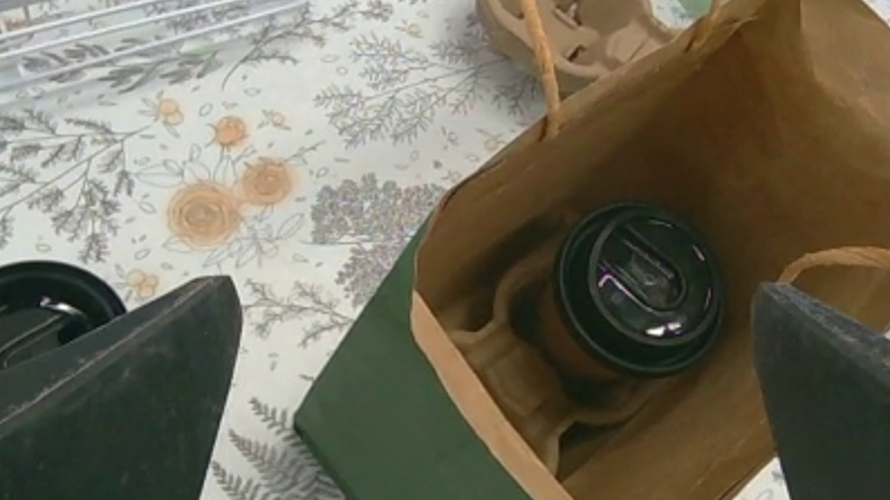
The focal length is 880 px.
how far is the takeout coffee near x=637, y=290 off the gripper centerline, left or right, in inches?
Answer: Right 2.6 in.
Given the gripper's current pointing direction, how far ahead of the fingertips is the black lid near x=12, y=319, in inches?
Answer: Around 5.5 in.
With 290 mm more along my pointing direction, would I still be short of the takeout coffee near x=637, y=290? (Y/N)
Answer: N.
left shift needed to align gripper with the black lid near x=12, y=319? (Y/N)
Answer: Y.
